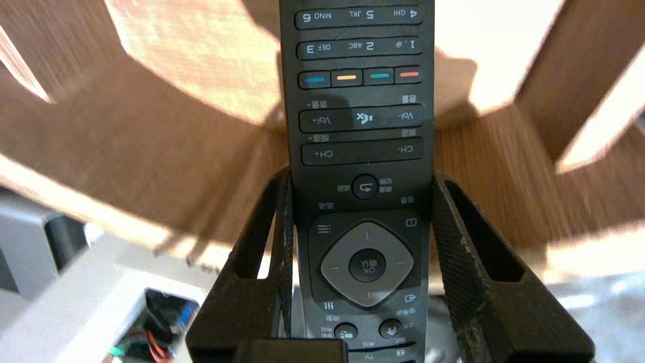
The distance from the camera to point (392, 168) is 104 millimeters.
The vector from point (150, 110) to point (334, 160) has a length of 156 millimeters.
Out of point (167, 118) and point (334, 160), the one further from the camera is point (167, 118).
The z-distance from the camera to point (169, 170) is 188 millimeters.
